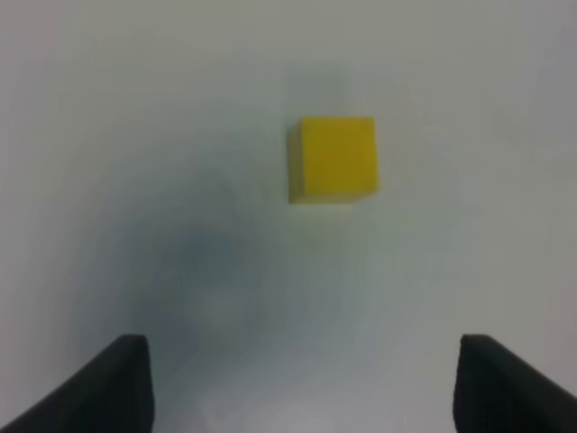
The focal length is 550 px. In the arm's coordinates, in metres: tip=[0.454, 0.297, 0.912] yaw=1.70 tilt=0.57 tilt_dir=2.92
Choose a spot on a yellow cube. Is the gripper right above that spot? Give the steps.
Yellow cube: at (334, 169)
Spot straight below the gripper: (229, 316)
Gap right in the picture ~ 0.049 m
Gap up in the picture ~ 0.074 m
Picture right, in the arm's axes = (cos(yaw), sin(yaw)) = (cos(1.70), sin(1.70)) = (-0.129, 0.992)
Picture up, in the arm's axes = (-sin(yaw), cos(yaw)) = (-0.992, -0.129)
Move = gap right * picture right + gap up * picture up = 0.049 * (-0.129, 0.992) + 0.074 * (-0.992, -0.129) = (-0.080, 0.039) m
Goal = tip + move = (0.454, 0.297) + (-0.080, 0.039) = (0.374, 0.336) m
Distance to move = sqrt((-0.080)**2 + 0.039**2) = 0.089 m
Lined up (within 0.02 m)? 0.089 >= 0.02, so no
